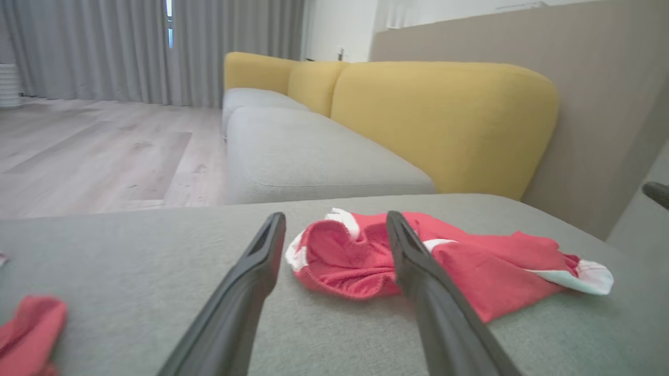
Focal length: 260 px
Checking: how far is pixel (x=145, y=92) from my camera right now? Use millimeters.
Approx. 2857 millimeters.
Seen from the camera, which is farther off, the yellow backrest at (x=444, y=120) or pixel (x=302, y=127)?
Pixel (x=302, y=127).
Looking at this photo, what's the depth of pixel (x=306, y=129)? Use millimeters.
Approx. 954 millimeters.
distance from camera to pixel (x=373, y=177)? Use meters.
Approx. 0.673 meters.
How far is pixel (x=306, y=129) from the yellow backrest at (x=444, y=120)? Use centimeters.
Approx. 47.7 centimeters.
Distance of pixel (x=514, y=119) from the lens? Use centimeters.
Approx. 66.9 centimeters.
